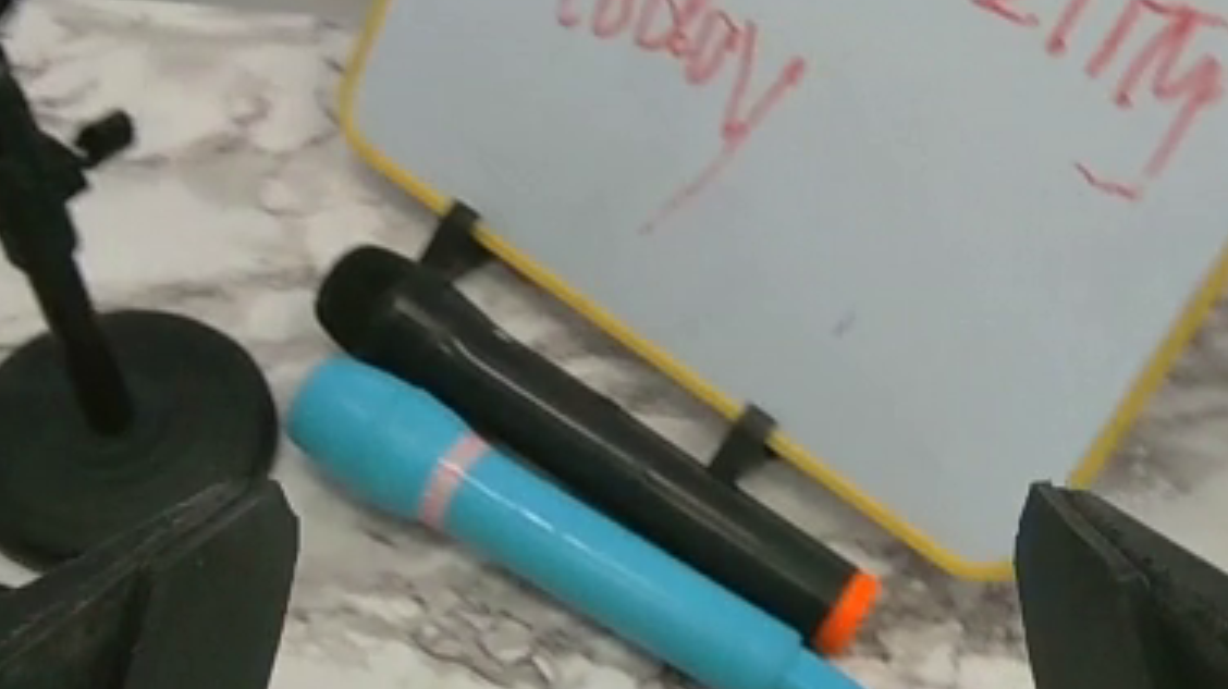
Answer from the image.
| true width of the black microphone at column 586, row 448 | 3.5 centimetres |
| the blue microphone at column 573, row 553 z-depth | 44.8 centimetres |
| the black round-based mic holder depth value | 46.0 centimetres |
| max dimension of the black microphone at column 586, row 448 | 23.8 centimetres |
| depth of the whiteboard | 45.2 centimetres |
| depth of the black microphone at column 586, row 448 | 47.2 centimetres |
